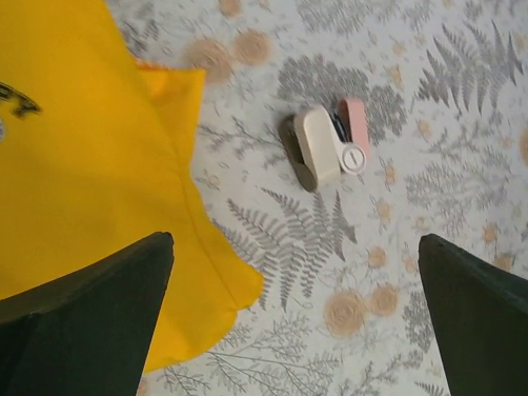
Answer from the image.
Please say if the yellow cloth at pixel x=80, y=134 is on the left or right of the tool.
left

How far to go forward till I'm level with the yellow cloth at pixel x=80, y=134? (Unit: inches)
3.3

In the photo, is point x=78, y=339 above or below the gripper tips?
below

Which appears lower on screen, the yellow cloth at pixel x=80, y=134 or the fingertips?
the fingertips

